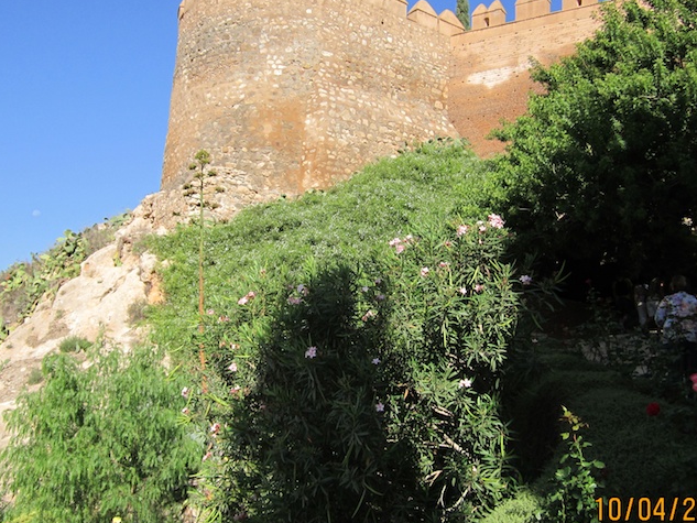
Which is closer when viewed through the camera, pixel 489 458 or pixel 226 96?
pixel 489 458

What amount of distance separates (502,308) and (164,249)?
11403 millimetres

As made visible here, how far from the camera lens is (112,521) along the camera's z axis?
7974 millimetres

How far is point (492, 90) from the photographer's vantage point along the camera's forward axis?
2139 centimetres

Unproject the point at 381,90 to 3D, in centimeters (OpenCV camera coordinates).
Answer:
(94, -492, 2041)

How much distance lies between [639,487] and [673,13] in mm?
11525

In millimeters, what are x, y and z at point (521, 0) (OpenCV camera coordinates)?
(5184, -7856, 21452)

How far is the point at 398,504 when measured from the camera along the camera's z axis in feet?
19.9

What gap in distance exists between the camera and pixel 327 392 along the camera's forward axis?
610 cm

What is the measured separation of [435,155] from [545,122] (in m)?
5.97

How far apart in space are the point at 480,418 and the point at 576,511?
1.36 metres

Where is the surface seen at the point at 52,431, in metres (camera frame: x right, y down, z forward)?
(-3.56, 2.03, 8.39)

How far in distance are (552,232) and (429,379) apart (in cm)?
673

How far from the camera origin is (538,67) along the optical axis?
1670 centimetres

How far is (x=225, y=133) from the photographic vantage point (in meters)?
18.6

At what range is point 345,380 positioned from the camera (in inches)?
231

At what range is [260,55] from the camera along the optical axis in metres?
18.9

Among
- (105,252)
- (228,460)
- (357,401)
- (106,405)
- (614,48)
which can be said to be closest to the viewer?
(357,401)

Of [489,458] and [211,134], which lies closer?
[489,458]

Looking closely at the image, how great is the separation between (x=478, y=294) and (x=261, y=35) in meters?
14.7

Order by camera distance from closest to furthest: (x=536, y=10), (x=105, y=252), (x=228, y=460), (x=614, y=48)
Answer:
1. (x=228, y=460)
2. (x=614, y=48)
3. (x=105, y=252)
4. (x=536, y=10)

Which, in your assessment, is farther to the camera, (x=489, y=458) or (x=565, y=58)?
(x=565, y=58)

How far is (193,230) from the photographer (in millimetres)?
16280
